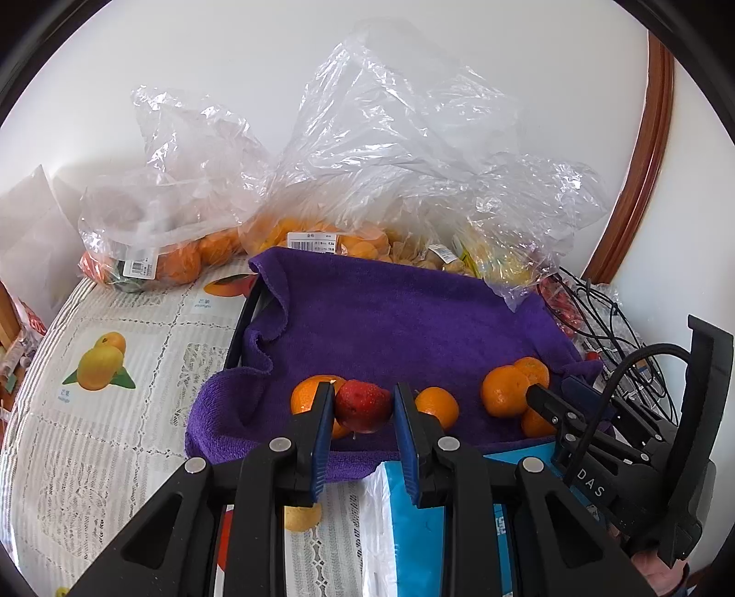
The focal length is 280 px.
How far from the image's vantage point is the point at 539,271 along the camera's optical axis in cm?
23.0

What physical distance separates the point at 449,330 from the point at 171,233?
276 millimetres

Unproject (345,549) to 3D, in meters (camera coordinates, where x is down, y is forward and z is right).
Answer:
(0.137, 0.126, -0.010)

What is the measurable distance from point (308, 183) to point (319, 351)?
0.132 metres

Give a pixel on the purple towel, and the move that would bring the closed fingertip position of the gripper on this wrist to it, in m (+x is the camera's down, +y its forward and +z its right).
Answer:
(391, 321), offset (-0.032, 0.146, 0.028)

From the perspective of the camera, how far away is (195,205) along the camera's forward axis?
0.175 m

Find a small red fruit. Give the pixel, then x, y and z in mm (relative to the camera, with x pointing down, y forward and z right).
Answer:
(362, 406), at (34, 107, 0)

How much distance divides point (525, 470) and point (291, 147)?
243 mm

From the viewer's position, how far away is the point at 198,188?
0.171m

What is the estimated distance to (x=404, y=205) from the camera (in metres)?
0.270

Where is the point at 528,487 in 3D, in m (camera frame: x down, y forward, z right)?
(0.044, 0.054, 0.043)

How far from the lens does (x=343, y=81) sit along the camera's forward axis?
13.8 cm

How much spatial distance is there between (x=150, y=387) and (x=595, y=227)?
31.51 inches

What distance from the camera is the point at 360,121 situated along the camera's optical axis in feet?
0.440

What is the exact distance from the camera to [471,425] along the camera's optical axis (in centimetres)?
20.4

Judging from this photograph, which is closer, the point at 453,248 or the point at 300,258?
the point at 300,258

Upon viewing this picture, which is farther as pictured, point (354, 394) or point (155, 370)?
point (155, 370)

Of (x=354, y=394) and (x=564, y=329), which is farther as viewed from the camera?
(x=564, y=329)

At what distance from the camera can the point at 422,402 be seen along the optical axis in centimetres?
18.7
